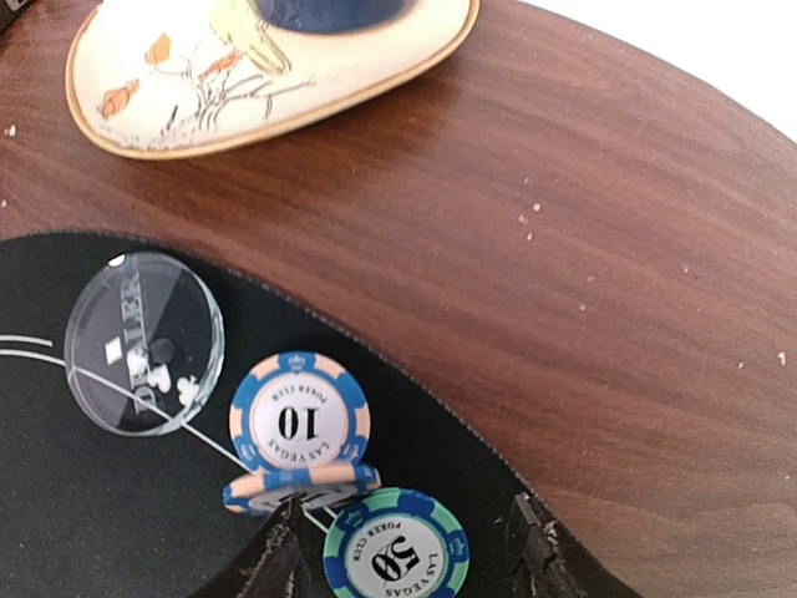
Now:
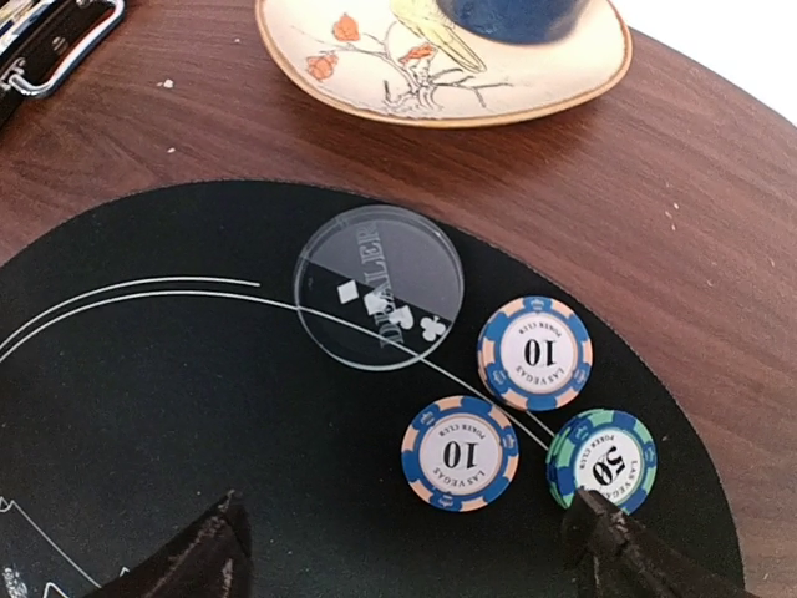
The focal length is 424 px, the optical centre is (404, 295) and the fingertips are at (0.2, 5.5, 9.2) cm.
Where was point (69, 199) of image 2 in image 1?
out of view
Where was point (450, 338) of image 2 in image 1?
[212, 400]
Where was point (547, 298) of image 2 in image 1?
[310, 353]
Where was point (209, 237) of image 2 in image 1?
[18, 295]
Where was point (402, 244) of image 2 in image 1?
[162, 295]
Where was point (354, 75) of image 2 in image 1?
[145, 104]
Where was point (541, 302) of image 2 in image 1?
[301, 359]
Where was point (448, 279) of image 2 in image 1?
[201, 335]
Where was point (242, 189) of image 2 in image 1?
[46, 243]
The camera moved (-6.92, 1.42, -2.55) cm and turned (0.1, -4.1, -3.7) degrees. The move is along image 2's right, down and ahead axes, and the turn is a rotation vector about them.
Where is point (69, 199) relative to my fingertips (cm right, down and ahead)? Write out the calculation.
Same point in image 1: out of view, so can't triangulate
Depth by eye: about 17.1 cm
Right of the camera: about -17.8 cm
Down from the camera: about -5.1 cm
Offset = (right, down, depth) - fingertips = (-17.8, -5.1, 17.1) - (0.2, 5.5, 9.2) = (-18.0, -10.6, 7.9) cm
Would closing now pinch that exact spot? no
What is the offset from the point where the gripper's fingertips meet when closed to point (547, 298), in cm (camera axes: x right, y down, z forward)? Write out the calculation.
Same point in image 1: (310, 353)
Lens distortion: small
Corrected for the turn = (310, 353) rotated by (-0.1, 4.1, 3.7) degrees = (338, 348)
Shift in x = 338 - 547 = -209 px
Pixels from centre = 338 - 404 = -66 px
Depth = (focal length * move right - pixels from centre * move ahead) / shift = (424 * (-6.92) - (-66) * (-2.55)) / (-209) = (-2934.08 - 168.3) / (-209) = -3102.38 / (-209) = 14.8 cm
Right of the camera: about 5.2 cm
Down from the camera: about 0.1 cm
Offset = (right, down, depth) - fingertips = (5.2, 0.1, 14.8) - (0.2, 5.5, 9.2) = (5.0, -5.4, 5.6) cm
Would closing now pinch that exact spot? no
